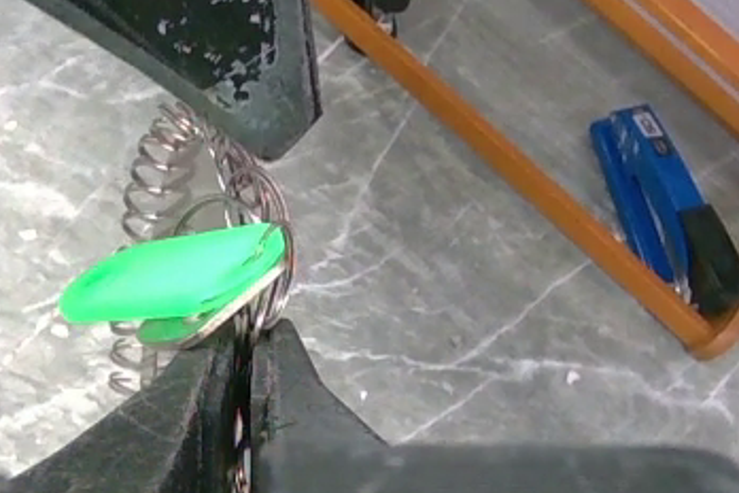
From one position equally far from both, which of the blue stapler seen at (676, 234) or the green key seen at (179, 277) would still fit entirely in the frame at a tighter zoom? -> The green key
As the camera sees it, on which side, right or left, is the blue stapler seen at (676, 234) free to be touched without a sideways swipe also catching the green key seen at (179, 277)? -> Right
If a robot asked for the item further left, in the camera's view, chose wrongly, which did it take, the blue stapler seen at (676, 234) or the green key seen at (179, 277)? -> The blue stapler
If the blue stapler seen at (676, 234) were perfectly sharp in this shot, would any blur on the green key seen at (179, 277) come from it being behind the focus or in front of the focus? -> In front of the focus
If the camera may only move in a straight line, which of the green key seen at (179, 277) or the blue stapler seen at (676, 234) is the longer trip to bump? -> The blue stapler
